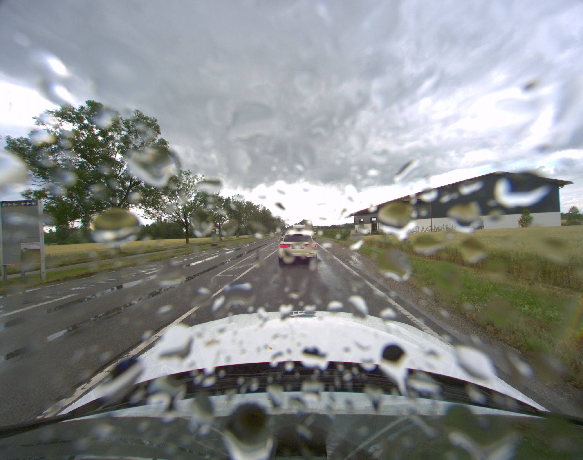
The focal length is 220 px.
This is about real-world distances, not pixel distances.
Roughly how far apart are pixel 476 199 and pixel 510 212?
629 centimetres

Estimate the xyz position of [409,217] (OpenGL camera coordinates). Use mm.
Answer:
(24830, 2384, -47620)

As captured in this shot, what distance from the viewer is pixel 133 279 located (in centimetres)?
818

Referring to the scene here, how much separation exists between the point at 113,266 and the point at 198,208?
64.4 feet

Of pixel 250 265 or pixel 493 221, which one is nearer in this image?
pixel 250 265

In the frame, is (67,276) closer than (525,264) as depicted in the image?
No

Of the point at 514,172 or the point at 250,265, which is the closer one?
the point at 250,265

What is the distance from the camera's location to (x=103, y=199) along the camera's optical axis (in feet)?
62.9

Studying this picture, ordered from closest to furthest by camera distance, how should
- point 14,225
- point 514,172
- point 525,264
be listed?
1. point 525,264
2. point 14,225
3. point 514,172

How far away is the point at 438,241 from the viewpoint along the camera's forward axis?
12455 millimetres

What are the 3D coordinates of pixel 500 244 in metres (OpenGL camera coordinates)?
(8.52, -0.67, -9.09)

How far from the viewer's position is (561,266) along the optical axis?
605 cm

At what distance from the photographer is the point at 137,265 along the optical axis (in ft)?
44.6

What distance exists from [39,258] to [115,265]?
4.03 metres

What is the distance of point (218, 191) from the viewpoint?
1938 inches

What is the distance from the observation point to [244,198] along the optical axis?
60.9 meters

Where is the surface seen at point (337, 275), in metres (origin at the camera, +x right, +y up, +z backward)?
(1.36, -1.49, -7.10)

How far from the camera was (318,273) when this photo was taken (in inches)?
364

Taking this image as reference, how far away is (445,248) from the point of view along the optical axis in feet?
35.1

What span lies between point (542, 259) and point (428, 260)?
4.27 metres

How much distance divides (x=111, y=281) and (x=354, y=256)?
1116 centimetres

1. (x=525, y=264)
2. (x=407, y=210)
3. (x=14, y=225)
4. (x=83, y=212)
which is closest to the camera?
(x=525, y=264)

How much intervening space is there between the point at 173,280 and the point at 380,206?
52.3 meters
